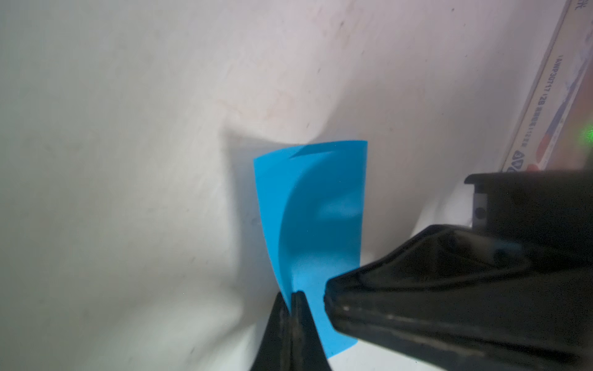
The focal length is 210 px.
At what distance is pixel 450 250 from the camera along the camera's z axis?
0.11m

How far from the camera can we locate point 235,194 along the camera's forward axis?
73 millimetres

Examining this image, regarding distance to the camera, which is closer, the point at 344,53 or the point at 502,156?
the point at 344,53

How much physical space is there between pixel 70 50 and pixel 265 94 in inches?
1.81

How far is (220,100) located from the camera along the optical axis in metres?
0.06

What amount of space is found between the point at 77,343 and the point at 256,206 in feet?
0.21

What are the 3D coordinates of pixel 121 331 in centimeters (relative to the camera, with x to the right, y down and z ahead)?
(-5.5, 4.5, 6.7)

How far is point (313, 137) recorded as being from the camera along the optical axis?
8.1 cm

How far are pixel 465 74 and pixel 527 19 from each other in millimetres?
80

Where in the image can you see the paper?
(321, 209)

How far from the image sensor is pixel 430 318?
7.2 cm

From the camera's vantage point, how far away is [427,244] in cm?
10.8

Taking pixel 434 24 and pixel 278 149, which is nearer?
pixel 278 149

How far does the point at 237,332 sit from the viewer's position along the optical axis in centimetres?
9.0

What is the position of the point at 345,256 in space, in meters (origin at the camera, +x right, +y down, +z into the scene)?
(0.028, 0.036, 0.109)

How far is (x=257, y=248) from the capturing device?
8.4 centimetres

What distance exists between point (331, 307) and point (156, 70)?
95 millimetres

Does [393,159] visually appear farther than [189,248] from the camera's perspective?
Yes
